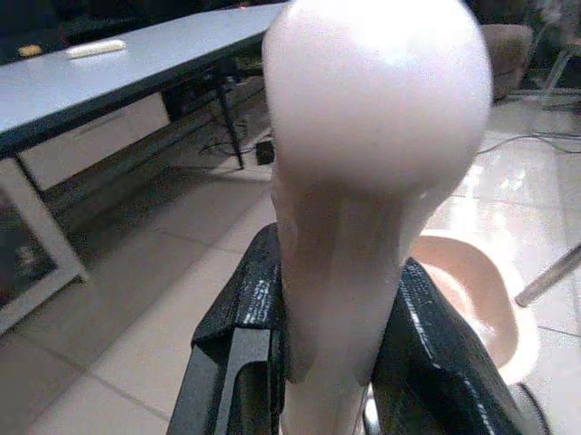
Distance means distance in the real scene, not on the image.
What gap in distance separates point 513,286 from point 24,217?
3.957 ft

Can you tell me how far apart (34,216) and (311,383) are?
1.26 metres

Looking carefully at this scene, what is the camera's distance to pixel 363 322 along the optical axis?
6.2 cm

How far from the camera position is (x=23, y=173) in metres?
1.04

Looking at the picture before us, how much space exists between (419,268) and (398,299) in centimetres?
1.8

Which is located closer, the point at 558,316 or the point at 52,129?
the point at 52,129

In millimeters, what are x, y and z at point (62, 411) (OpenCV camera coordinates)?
(-528, 440, 835)

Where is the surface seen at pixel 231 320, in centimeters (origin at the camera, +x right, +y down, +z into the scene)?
(-1.1, 1.7, 6.2)

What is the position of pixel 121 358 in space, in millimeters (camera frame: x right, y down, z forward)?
(-433, 351, 917)

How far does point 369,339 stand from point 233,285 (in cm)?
2.7

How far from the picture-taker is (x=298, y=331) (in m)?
0.07

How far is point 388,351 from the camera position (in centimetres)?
6.4

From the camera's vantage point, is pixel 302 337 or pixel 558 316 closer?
pixel 302 337

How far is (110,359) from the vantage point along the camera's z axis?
0.92 m

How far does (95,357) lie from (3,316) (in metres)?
0.34

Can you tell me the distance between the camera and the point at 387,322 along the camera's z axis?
66mm

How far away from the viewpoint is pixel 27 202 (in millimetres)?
1055

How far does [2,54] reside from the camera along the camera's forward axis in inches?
38.29

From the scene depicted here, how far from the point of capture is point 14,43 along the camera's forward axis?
994 mm

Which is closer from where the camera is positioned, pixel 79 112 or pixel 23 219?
pixel 79 112

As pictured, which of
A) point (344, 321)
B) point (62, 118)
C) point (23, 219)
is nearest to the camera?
point (344, 321)

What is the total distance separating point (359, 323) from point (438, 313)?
0.01m

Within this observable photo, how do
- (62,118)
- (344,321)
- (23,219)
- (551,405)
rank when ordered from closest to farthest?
(344,321) → (62,118) → (551,405) → (23,219)
